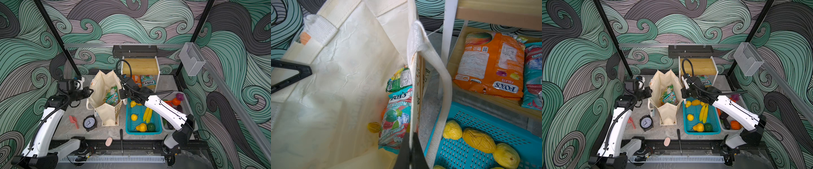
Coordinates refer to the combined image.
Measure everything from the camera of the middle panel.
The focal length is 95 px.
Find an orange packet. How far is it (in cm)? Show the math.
Pixel: (491, 61)
Edges: (486, 94), (499, 32)
Apparent size = sqrt((499 - 486)**2 + (94 - 32)**2) = 63 px
Actual size ~ 14.1 cm
Depth = focal length * actual size / apparent size = 95 * 14.1 / 63 = 21.3 cm
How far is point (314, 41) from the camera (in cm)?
17.0
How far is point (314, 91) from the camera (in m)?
0.191
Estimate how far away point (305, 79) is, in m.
0.174
